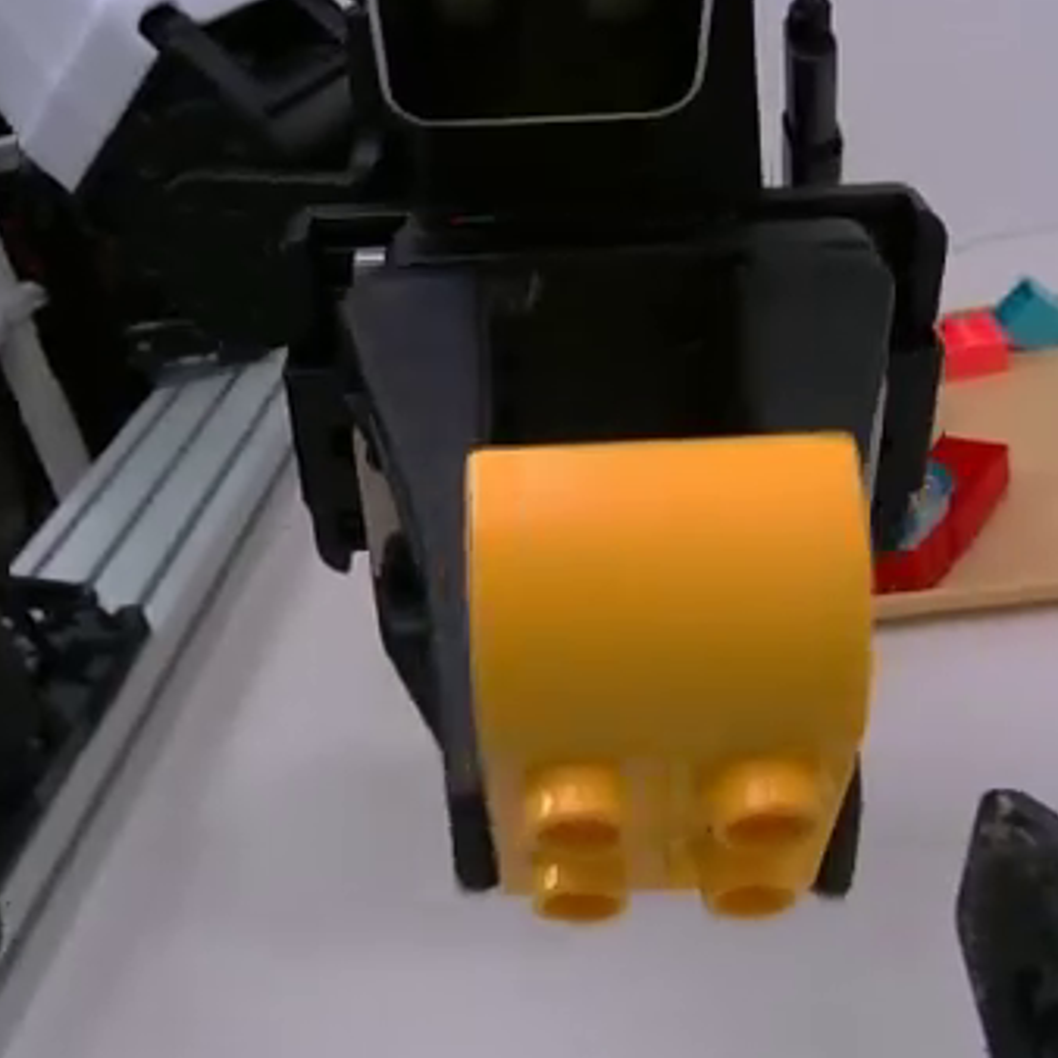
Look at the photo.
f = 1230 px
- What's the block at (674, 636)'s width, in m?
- Probably around 0.031 m.
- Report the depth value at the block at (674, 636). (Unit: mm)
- The camera is 95 mm from the block at (674, 636).
